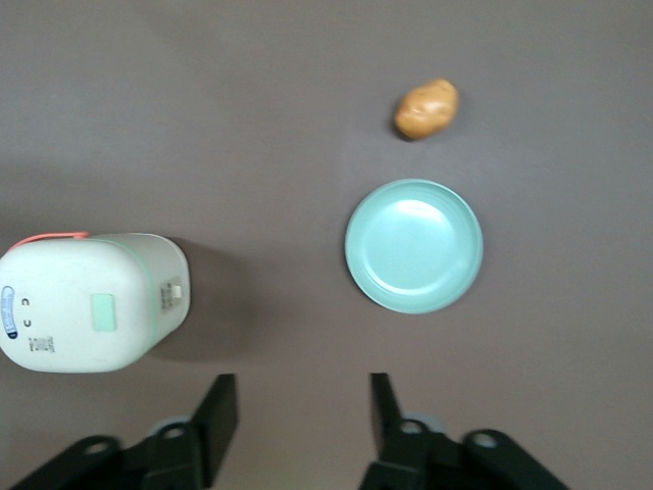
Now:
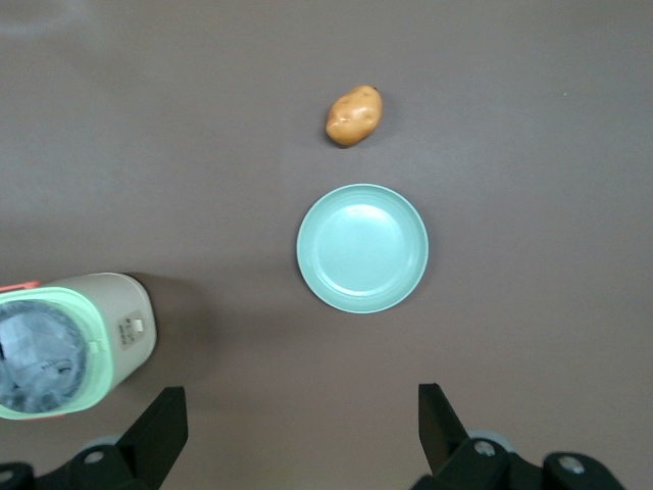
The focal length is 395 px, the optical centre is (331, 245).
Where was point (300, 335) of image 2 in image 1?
[334, 325]
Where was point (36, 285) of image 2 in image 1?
[84, 236]
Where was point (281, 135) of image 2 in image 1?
[346, 118]
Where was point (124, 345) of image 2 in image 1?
[163, 309]
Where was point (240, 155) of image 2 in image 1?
[301, 133]
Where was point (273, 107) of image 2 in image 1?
[343, 89]
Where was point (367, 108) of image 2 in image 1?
[442, 104]
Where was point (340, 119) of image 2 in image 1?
[412, 111]
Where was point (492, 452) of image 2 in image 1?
on the gripper
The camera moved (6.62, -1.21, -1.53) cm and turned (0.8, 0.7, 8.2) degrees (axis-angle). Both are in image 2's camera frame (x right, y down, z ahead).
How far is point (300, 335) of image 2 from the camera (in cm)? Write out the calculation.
Match in image 1: (334, 325)
Lens distortion: small
Corrected for the turn = (334, 325) rotated by (-0.8, -0.7, -8.2) degrees = (341, 330)
Disparity in x = 341 - 300 = 41 px
Pixels from centre = 341 - 331 = 10 px
Depth = (focal length · move right - pixels from centre · move ahead) / disparity = (395 · 6.62 - 10 · (-1.53)) / 41 = (2614.9 - (-15.3)) / 41 = 2630.2 / 41 = 64.2 cm
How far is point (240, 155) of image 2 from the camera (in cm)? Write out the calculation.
Match in image 1: (301, 133)
Lens distortion: small
Corrected for the turn = (301, 133) rotated by (-0.8, -0.7, -8.2) degrees = (281, 145)
Disparity in x = 281 - 240 = 41 px
Pixels from centre = 281 - 331 = -50 px
Depth = (focal length · move right - pixels from centre · move ahead) / disparity = (395 · 6.62 - (-50) · (-1.53)) / 41 = (2614.9 - 76.5) / 41 = 2538.4 / 41 = 61.9 cm
